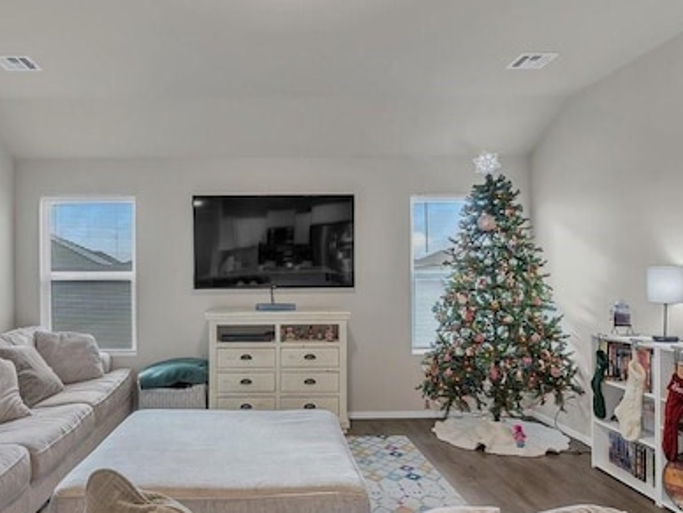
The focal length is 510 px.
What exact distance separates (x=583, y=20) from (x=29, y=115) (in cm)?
398

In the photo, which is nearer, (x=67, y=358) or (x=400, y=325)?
(x=67, y=358)

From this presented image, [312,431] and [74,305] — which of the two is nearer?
[312,431]

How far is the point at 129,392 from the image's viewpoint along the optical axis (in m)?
4.10

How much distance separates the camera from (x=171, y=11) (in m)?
2.62

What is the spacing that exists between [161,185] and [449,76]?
103 inches

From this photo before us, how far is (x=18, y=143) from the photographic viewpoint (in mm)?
4154

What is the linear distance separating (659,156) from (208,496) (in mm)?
3365

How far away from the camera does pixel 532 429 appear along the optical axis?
427cm

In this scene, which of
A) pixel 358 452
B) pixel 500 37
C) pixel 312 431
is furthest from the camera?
pixel 358 452

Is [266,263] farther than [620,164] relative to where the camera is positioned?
Yes

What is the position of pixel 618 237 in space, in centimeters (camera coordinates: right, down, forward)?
(192, -13, 394)

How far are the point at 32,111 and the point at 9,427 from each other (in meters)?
2.58

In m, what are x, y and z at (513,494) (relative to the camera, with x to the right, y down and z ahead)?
(0.99, 1.41, 3.18)

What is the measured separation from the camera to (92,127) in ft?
13.5

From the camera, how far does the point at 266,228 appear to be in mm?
4622

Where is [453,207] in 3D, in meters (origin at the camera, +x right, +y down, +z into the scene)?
(1.02, -0.46, 5.03)

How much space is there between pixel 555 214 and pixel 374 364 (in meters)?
2.04

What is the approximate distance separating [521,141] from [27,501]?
4.65m

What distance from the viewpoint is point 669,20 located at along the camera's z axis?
10.3ft

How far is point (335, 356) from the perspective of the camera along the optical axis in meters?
4.29

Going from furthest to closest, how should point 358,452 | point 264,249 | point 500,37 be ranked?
1. point 264,249
2. point 358,452
3. point 500,37

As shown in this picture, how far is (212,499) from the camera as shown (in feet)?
6.27
